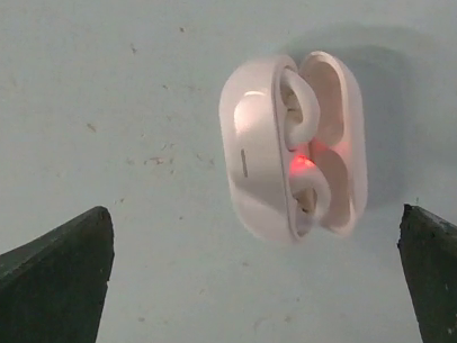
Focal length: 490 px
1. open gripper how much for the white pill-shaped plastic charging case? Tell me briefly.
roughly 4.7 centimeters
